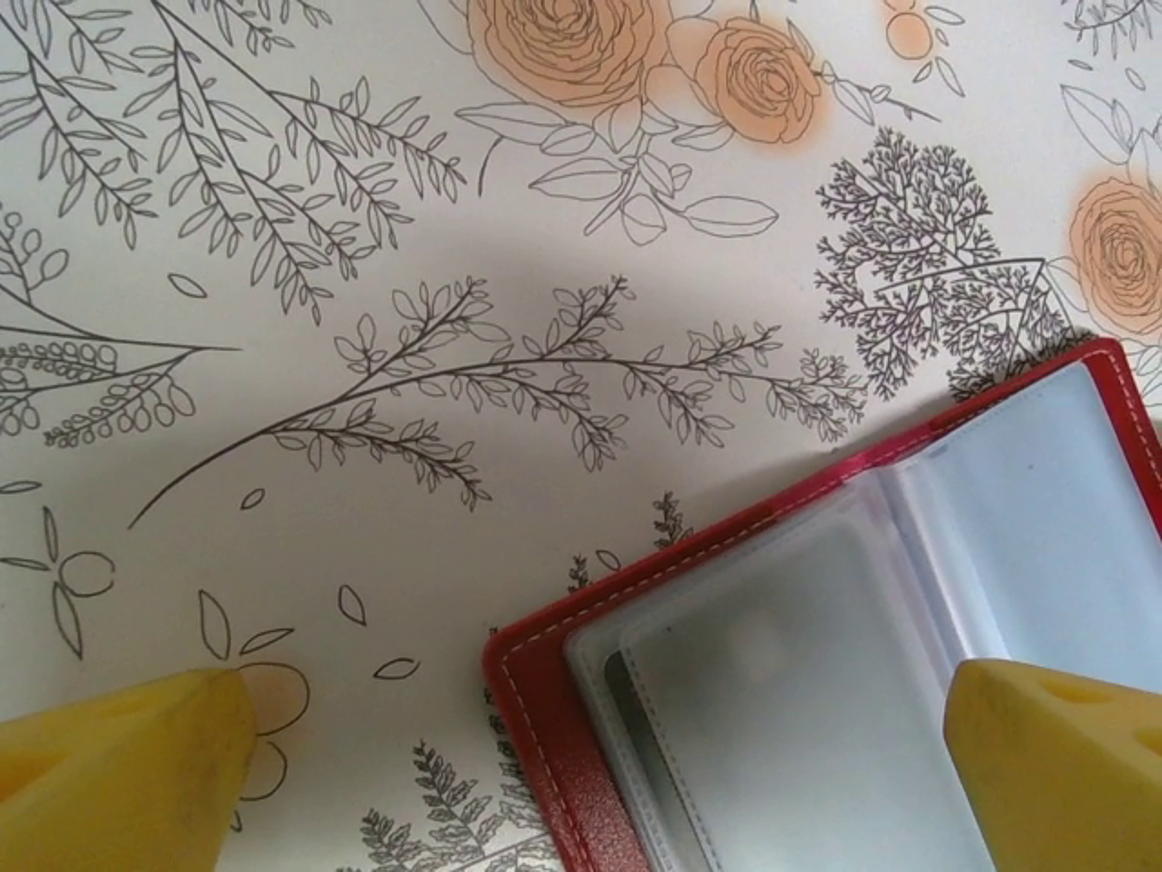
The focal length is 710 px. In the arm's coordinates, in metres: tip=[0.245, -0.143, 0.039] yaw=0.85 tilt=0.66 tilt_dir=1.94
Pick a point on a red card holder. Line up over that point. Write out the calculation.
Red card holder: at (527, 667)
Going straight down, the gripper lands at: (561, 671)
Error right in the image ≈ -0.004 m
Error up in the image ≈ 0.000 m
Image right, in the arm's axes = (cos(yaw), sin(yaw)) = (cos(0.85), sin(0.85)) = (0.660, 0.751)
Image up, in the arm's axes = (-sin(yaw), cos(yaw)) = (-0.751, 0.660)
Move = error right · image right + error up · image up = -0.004 · (0.660, 0.751) + 0.000 · (-0.751, 0.660) = (-0.003, -0.003) m
New position = tip + move = (0.245, -0.143) + (-0.003, -0.003) = (0.242, -0.146) m
Length of the move = √((-0.003)² + (-0.003)²) = 0.004 m
Already lined up (within 0.02 m)? 0.004 < 0.02, so yes
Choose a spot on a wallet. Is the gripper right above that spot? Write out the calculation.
Wallet: at (723, 707)
Going straight down, the gripper lands at: (561, 671)
Error right in the image ≈ 0.026 m
Error up in the image ≈ -0.007 m
Image right, in the arm's axes = (cos(yaw), sin(yaw)) = (cos(0.85), sin(0.85)) = (0.660, 0.751)
Image up, in the arm's axes = (-sin(yaw), cos(yaw)) = (-0.751, 0.660)
Move = error right · image right + error up · image up = 0.026 · (0.660, 0.751) + (-0.007) · (-0.751, 0.660) = (0.022, 0.015) m
New position = tip + move = (0.245, -0.143) + (0.022, 0.015) = (0.267, -0.128) m
Length of the move = √(0.022² + 0.015²) = 0.027 m
Lined up (within 0.02 m)? 0.027 ≥ 0.02, so no
